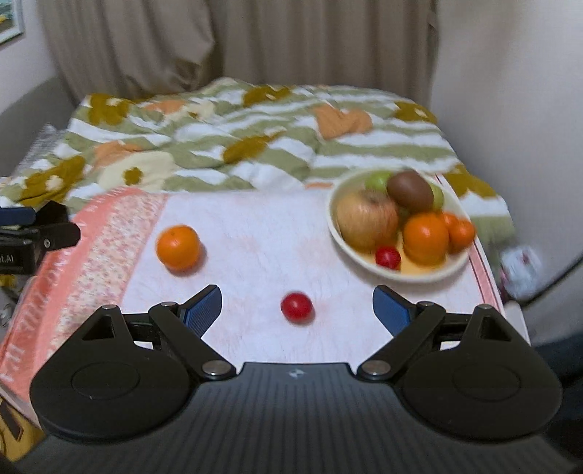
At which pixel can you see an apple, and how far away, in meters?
(366, 220), 0.283 meters

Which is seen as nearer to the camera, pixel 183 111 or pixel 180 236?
pixel 180 236

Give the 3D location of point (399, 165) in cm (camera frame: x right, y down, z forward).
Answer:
(30.3, -17.1, 73.7)

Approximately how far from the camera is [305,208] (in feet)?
1.25

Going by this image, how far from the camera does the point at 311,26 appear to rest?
106.9 centimetres

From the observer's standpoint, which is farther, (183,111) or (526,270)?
(183,111)

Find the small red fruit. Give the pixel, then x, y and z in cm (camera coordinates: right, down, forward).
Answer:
(297, 307), at (0.2, 8.0, 25.7)

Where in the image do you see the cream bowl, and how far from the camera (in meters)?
(364,260), 0.277 meters

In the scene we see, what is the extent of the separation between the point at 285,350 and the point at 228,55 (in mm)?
1395

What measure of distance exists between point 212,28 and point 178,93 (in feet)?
1.30

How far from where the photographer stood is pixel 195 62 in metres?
1.07

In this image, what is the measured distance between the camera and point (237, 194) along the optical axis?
411 millimetres

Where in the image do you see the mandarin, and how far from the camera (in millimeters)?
(178, 247), 293 millimeters

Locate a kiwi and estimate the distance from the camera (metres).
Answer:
(410,191), 0.292 metres

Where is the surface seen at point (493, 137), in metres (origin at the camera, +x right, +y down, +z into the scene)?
(0.690, -0.304, 0.726)

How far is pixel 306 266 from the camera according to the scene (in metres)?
0.32

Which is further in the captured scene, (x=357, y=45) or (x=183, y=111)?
(x=357, y=45)

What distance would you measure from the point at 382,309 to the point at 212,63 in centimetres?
145.6

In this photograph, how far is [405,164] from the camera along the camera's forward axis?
0.74m

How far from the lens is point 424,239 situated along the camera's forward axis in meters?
0.28

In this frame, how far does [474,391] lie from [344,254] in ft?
0.93

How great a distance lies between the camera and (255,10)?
39.89 inches
